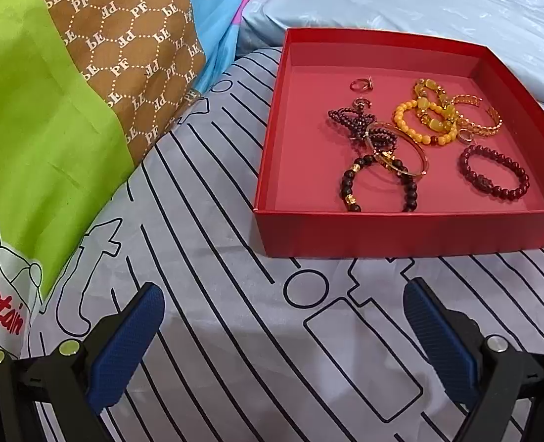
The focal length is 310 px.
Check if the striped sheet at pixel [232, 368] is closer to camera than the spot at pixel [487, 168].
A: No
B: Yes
B

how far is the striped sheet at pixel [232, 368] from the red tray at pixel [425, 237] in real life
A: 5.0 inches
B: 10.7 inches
A

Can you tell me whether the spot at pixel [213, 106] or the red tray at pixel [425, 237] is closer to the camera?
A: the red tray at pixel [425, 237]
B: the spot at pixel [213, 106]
A

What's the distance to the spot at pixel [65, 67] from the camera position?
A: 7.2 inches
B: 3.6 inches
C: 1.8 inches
A

